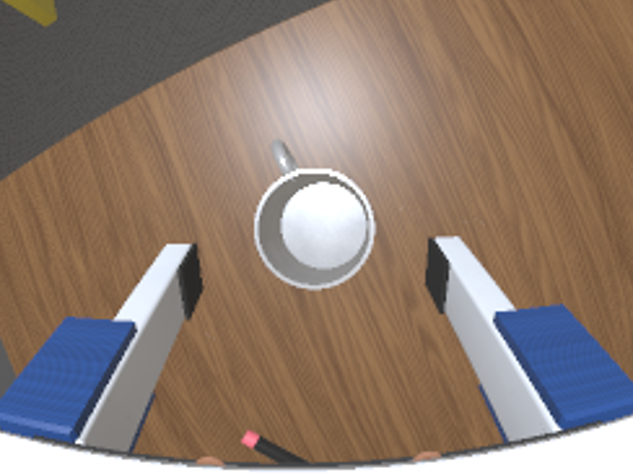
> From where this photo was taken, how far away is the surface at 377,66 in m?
The depth is 0.399 metres.
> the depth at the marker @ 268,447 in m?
About 0.411 metres.
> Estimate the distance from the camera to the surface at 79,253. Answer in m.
0.435 metres or so.
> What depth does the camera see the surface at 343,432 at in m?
Roughly 0.418 metres from the viewpoint.
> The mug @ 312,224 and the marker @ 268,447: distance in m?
I'd say 0.231 metres.
